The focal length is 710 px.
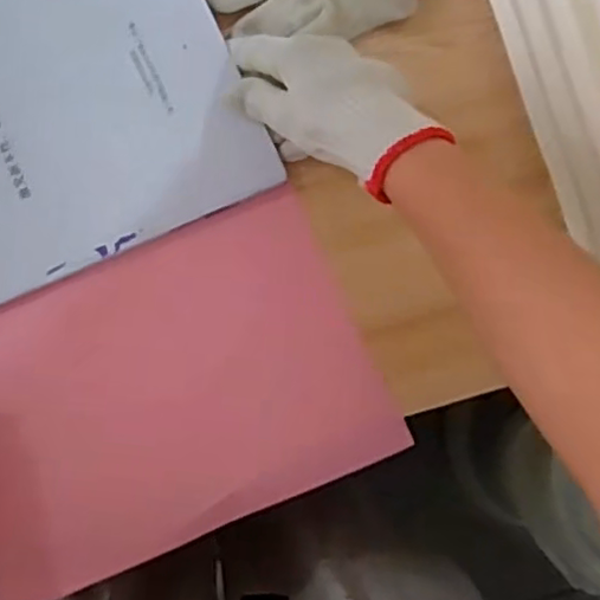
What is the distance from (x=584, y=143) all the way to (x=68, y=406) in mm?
363

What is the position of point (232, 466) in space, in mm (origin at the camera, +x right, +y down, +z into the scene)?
(-51, 111, 501)

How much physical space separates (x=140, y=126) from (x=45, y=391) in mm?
193

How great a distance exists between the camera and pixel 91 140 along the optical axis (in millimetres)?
459

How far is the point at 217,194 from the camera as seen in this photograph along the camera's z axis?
47.8 cm

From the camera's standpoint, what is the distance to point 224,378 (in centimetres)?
50.0

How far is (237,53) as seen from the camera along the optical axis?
0.469 meters

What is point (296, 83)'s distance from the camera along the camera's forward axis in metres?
0.423

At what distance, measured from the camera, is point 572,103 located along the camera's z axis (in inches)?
18.11

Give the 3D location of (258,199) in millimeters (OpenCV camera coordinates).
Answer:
(-31, -70, 486)

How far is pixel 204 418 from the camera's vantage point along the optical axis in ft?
1.634

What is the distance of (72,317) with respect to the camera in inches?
18.40

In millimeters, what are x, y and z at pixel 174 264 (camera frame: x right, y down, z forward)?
(-89, -25, 483)

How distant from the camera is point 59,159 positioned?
0.455 metres
